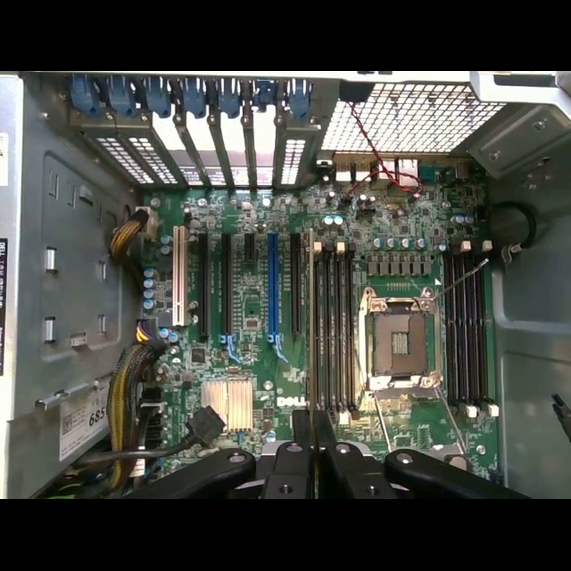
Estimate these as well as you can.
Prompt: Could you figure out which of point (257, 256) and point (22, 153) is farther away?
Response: Point (257, 256)

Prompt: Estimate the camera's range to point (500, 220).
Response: About 323 mm

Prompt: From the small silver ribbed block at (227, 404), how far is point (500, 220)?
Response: About 300 mm

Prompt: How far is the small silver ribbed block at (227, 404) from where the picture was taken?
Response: About 308 mm

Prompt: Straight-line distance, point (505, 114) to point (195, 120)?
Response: About 205 mm

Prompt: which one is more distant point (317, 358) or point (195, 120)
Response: Point (317, 358)

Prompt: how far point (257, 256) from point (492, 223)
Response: About 226 mm

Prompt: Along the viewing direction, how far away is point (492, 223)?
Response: About 334 mm

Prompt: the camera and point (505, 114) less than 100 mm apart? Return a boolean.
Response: False

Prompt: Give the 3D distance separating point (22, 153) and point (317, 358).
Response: About 253 mm

